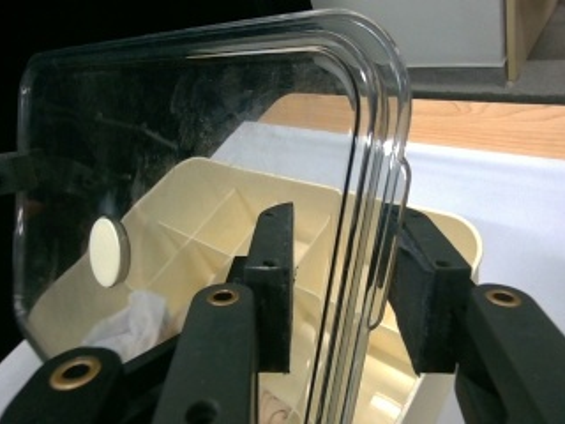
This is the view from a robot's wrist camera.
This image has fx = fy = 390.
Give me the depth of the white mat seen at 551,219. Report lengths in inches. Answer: Roughly 10.4 inches.
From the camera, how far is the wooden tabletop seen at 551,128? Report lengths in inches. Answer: About 13.4 inches from the camera.
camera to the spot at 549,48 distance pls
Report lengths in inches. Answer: Roughly 52.2 inches.
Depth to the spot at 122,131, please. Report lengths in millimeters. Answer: 236 millimeters.
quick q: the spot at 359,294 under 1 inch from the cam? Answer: no
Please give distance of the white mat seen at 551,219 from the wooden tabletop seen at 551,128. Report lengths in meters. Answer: Close to 0.128 meters.
